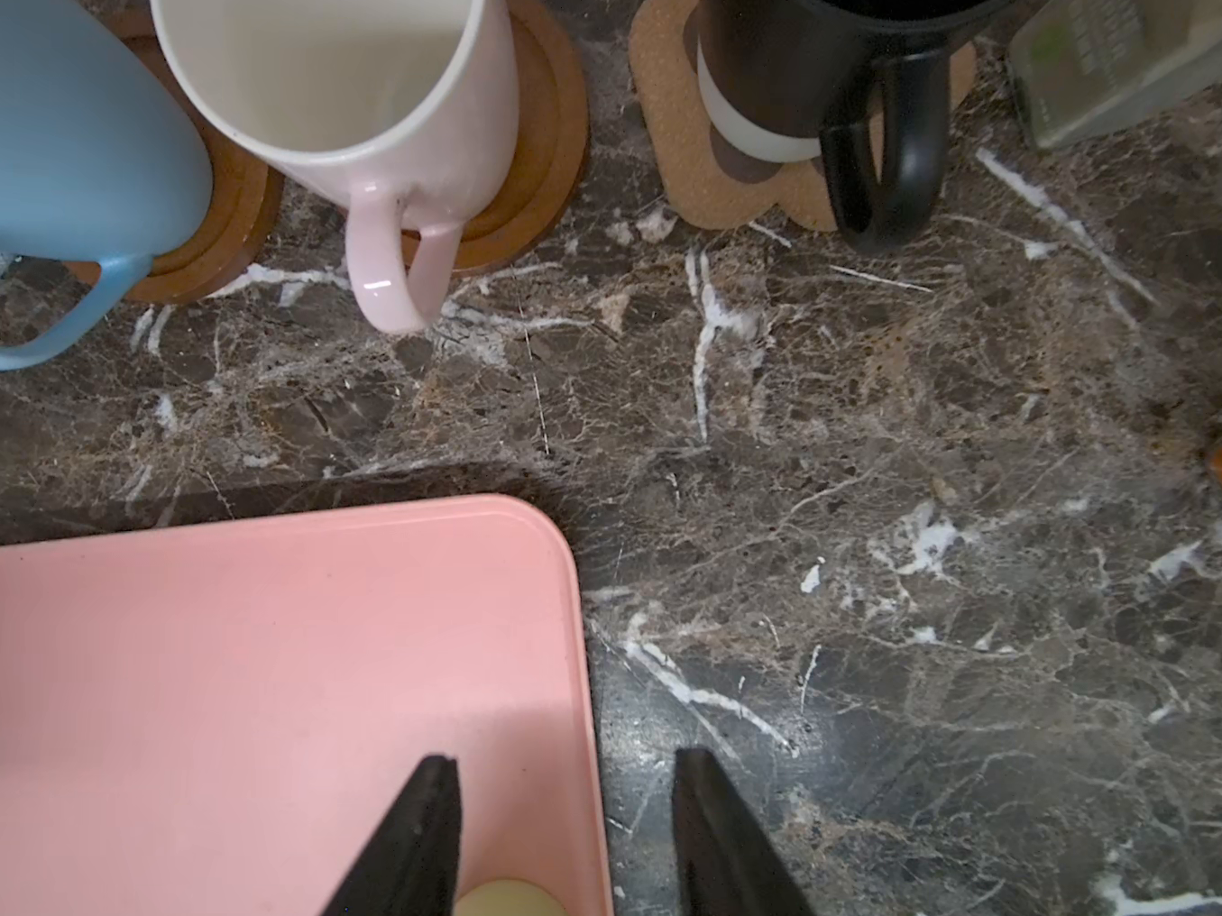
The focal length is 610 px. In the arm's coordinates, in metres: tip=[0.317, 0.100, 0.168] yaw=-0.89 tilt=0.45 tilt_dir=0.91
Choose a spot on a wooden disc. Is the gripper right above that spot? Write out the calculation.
Wooden disc: pixel (528, 206)
Going straight down, the gripper lands at: (604, 559)
Gap right in the image ≈ -0.029 m
Gap up in the image ≈ 0.131 m
Image right, in the arm's axes = (cos(yaw), sin(yaw)) = (cos(-0.89), sin(-0.89)) = (0.629, -0.777)
Image up, in the arm's axes = (-sin(yaw), cos(yaw)) = (0.777, 0.629)
Move = gap right × image right + gap up × image up = -0.029 × (0.629, -0.777) + 0.131 × (0.777, 0.629) = (0.084, 0.105) m
Target = tip + move = (0.317, 0.100) + (0.084, 0.105) = (0.401, 0.205) m
Distance to move = √(0.084² + 0.105²) = 0.134 m
Lined up (within 0.02 m)? 0.134 ≥ 0.02, so no
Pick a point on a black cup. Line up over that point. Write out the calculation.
Black cup: pixel (835, 25)
Going straight down, the gripper lands at: (604, 559)
Gap right in the image ≈ 0.055 m
Gap up in the image ≈ 0.134 m
Image right, in the arm's axes = (cos(yaw), sin(yaw)) = (cos(-0.89), sin(-0.89)) = (0.629, -0.777)
Image up, in the arm's axes = (-sin(yaw), cos(yaw)) = (0.777, 0.629)
Move = gap right × image right + gap up × image up = 0.055 × (0.629, -0.777) + 0.134 × (0.777, 0.629) = (0.139, 0.042) m
Target = tip + move = (0.317, 0.100) + (0.139, 0.042) = (0.456, 0.142) m
Distance to move = √(0.139² + 0.042²) = 0.145 m
Lined up before the move (within 0.02 m)? 0.145 ≥ 0.02, so no
